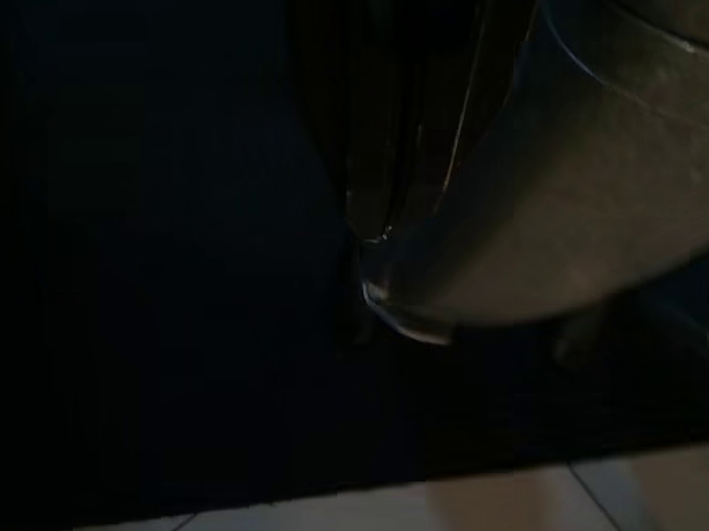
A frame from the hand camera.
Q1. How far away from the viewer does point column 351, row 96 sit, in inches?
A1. 2.7 inches

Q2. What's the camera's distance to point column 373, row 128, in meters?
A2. 0.073 meters

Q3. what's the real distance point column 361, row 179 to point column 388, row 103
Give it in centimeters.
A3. 1.5 centimeters

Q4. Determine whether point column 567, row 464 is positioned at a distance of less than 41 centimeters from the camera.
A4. No

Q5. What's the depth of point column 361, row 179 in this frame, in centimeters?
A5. 8.2 centimeters

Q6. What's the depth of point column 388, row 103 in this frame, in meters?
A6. 0.070 meters

